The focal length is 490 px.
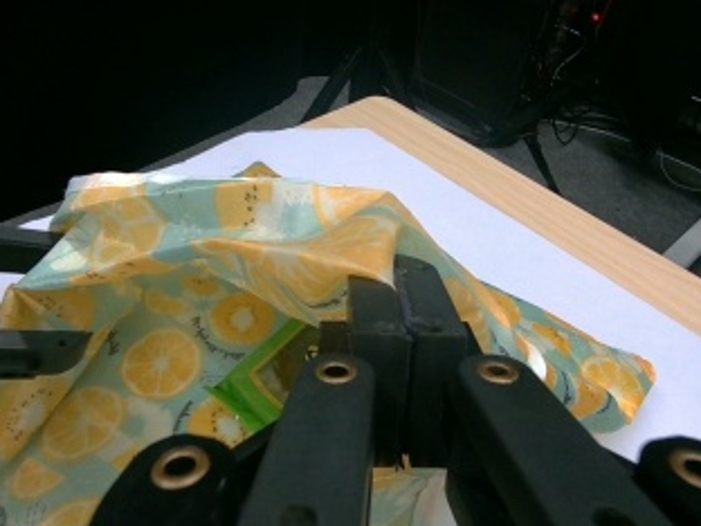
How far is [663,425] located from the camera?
1.033 ft

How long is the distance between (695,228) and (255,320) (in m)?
1.559

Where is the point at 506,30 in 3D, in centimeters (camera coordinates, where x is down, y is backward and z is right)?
(-67.3, -141.0, 45.2)

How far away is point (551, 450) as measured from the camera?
0.182 ft

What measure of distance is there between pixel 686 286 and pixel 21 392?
1.644 feet

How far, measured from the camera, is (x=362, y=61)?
141.9 cm

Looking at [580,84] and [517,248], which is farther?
[580,84]

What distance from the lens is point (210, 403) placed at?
11.84 inches

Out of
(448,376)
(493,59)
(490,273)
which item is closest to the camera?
(448,376)

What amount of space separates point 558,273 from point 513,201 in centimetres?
10.9

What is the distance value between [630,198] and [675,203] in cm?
14.1

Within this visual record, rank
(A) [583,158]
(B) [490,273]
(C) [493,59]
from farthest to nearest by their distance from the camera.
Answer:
(A) [583,158] → (C) [493,59] → (B) [490,273]

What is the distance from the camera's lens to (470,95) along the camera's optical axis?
1596 mm

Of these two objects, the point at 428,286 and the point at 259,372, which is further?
the point at 259,372

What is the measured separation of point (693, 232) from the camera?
4.684ft

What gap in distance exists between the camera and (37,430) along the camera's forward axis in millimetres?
263

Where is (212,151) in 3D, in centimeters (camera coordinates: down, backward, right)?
(-10.9, -47.6, -13.5)

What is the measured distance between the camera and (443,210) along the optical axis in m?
0.443

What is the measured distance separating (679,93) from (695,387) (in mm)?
1429

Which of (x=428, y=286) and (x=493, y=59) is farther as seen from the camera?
(x=493, y=59)

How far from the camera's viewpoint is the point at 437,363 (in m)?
0.080

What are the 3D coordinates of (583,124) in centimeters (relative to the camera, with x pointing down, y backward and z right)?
(-51.2, -180.9, 86.1)

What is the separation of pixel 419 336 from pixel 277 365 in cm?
23.6
